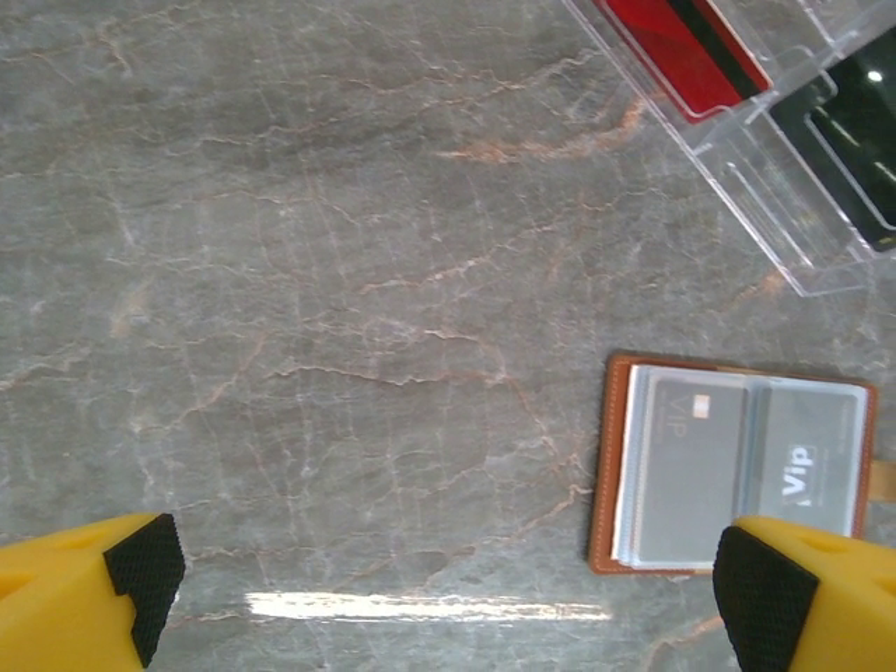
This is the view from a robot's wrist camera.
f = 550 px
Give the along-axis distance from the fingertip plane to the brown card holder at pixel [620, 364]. 161 millimeters.
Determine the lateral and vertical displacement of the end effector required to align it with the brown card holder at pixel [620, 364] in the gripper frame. Right by 81 millimeters, then down by 53 millimeters.
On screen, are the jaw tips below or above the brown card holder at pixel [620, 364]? Below.
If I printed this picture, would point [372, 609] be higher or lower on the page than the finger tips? Lower.
